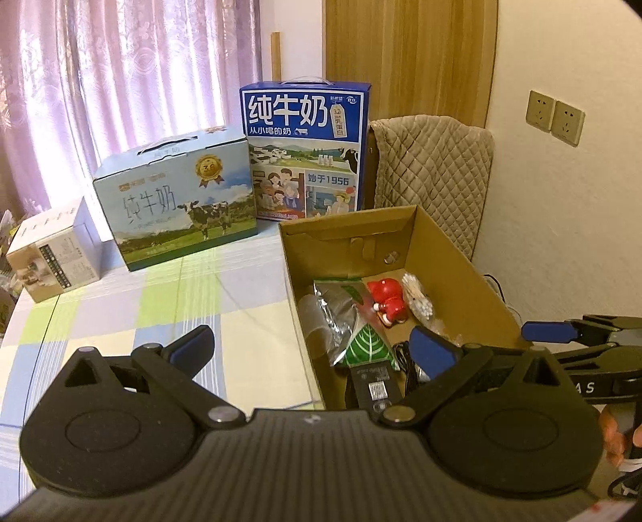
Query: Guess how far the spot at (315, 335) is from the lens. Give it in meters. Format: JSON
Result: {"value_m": 0.348}
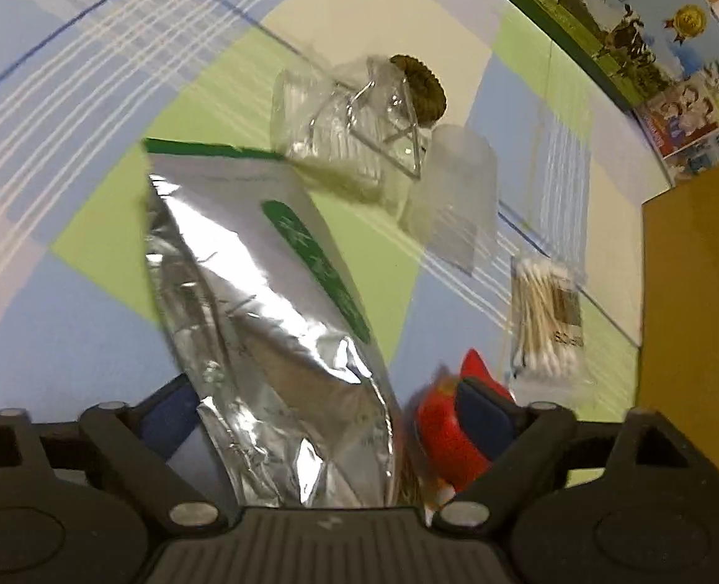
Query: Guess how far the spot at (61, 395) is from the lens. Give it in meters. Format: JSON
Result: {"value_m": 0.130}
